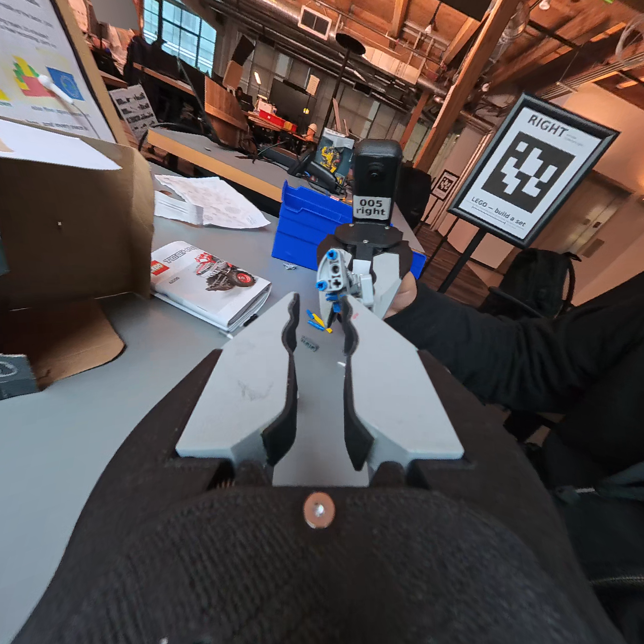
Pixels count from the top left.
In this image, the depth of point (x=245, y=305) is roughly 0.306 metres.
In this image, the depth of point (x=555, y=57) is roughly 3.889 metres.
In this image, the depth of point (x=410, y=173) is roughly 2.997 metres.
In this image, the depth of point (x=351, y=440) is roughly 0.076 metres.
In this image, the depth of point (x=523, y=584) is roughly 0.041 metres.
